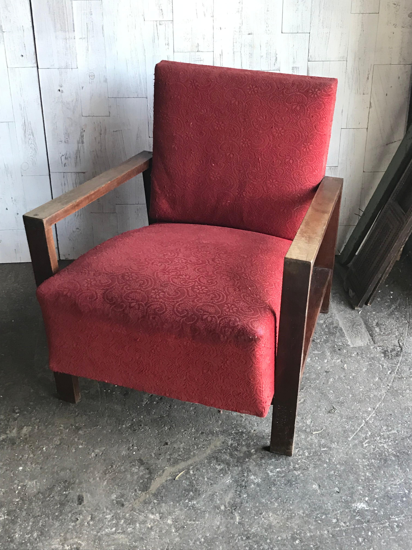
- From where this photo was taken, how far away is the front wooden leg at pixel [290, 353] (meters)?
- 1.73 metres
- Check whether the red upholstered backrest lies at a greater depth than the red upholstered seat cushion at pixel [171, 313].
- yes
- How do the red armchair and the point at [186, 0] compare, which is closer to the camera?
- the red armchair
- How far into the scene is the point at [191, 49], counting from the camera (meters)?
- 2.39 metres
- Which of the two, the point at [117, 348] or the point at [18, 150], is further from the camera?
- the point at [18, 150]
